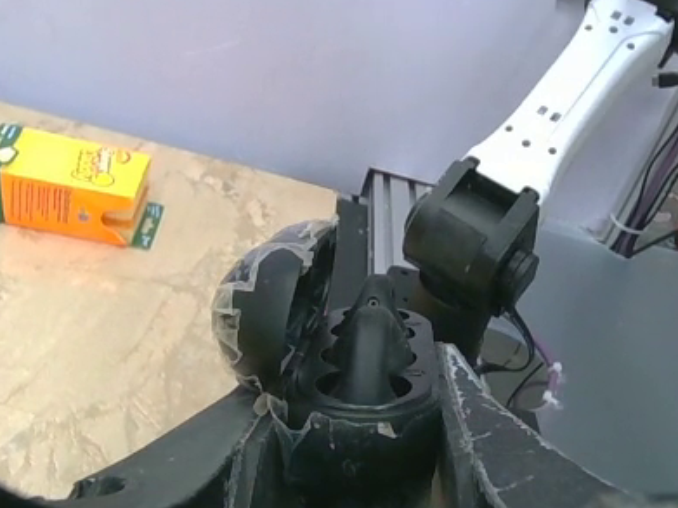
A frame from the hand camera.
- From the viewpoint of this shot, is pixel column 581, row 247 under 200 cm away? Answer yes or no.
- Yes.
- Between pixel column 97, row 188 and pixel column 300, row 214, what's closest to the camera?
- Pixel column 97, row 188.
- Which sits closer to the camera, pixel column 203, row 65 or pixel column 562, row 120, in this frame?
- Pixel column 562, row 120.
- Could you estimate how much farther pixel column 673, row 377 is from the camera than pixel column 541, row 191? [centimeters] A rough figure will do.
- Approx. 15 cm.
- need distance pixel column 581, row 247 to pixel column 203, row 65
[centimeters] A rough figure will do.
- Approx. 45 cm.
